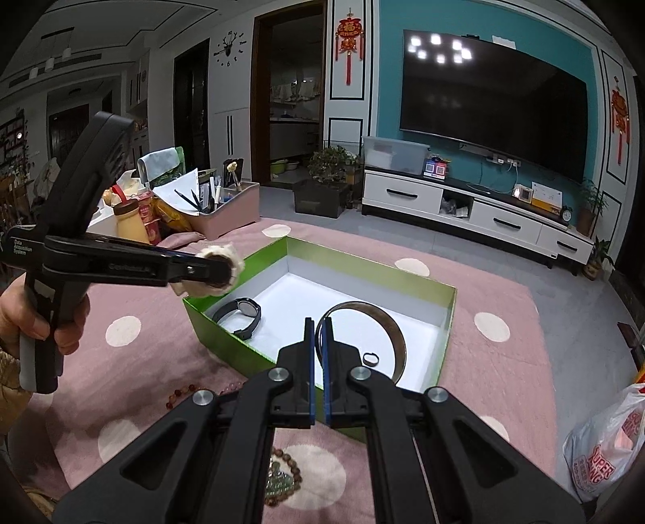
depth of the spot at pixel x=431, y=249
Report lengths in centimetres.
About 150.7 centimetres
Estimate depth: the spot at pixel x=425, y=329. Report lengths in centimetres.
About 32.2 centimetres
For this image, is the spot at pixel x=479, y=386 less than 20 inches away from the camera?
Yes
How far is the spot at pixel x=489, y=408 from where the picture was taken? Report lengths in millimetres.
About 202 millimetres
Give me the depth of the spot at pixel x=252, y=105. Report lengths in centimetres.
About 227.7 centimetres
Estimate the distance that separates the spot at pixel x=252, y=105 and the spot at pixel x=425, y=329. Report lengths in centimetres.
About 282.0 centimetres
